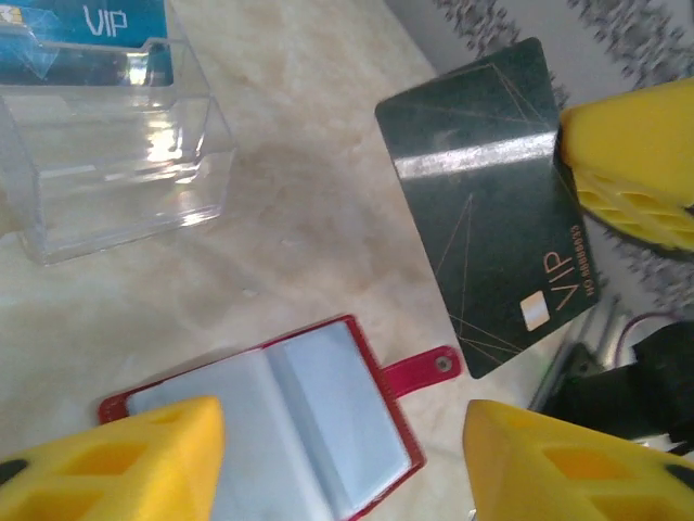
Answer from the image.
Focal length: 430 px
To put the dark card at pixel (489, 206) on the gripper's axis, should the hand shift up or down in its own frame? It's up.
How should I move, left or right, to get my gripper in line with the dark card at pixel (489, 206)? Right, I think.
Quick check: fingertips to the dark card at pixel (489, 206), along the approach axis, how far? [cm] 4.5 centimeters.
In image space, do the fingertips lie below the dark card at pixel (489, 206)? Yes.
